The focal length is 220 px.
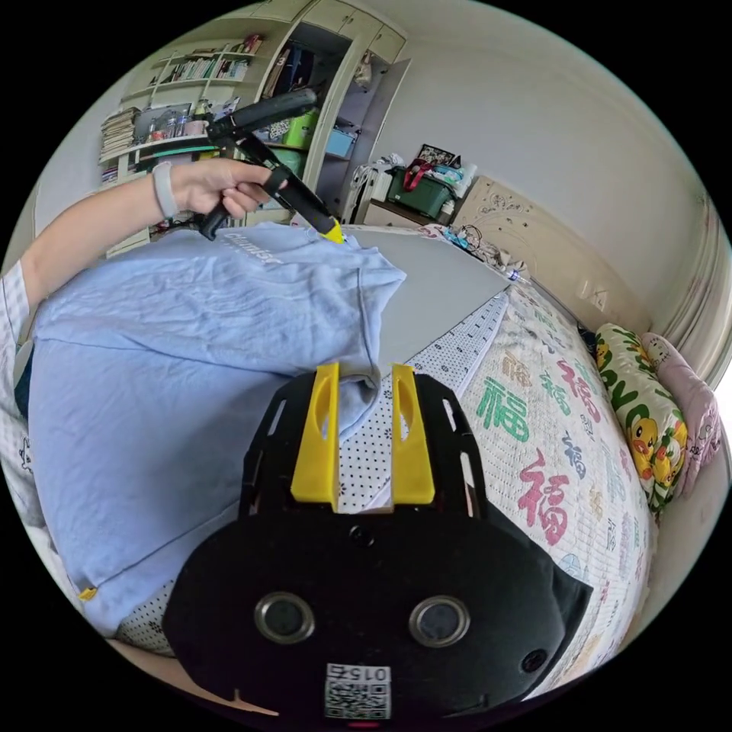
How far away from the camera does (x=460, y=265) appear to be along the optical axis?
3.278ft

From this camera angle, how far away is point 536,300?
1.316 m

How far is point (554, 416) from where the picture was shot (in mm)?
399

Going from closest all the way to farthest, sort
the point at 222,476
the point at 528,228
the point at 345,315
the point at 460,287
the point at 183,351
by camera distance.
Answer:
1. the point at 222,476
2. the point at 183,351
3. the point at 345,315
4. the point at 460,287
5. the point at 528,228

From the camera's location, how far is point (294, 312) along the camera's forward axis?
0.336 meters

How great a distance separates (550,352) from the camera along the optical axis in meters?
0.641

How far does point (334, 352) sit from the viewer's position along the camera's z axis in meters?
0.303

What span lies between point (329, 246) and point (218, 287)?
0.356 meters

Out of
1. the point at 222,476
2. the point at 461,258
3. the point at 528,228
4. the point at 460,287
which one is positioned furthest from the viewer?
the point at 528,228

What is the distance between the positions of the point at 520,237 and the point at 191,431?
289.3 cm

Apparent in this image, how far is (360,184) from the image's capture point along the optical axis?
6.387ft

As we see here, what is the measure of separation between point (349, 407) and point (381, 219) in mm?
2397

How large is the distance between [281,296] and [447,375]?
32.9 centimetres

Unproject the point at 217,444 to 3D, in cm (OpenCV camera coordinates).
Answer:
(-14.4, 7.3, 17.7)

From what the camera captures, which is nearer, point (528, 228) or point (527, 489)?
point (527, 489)

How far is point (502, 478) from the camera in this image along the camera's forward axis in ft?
0.859

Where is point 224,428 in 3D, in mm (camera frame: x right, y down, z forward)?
(-142, 60, 189)

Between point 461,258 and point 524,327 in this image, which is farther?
point 461,258

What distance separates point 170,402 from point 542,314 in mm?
1726

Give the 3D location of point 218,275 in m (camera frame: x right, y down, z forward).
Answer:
(-0.288, -0.186, 0.347)

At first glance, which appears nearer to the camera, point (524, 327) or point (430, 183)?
point (524, 327)

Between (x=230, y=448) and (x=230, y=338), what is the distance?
0.155m

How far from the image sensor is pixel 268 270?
40.5 cm
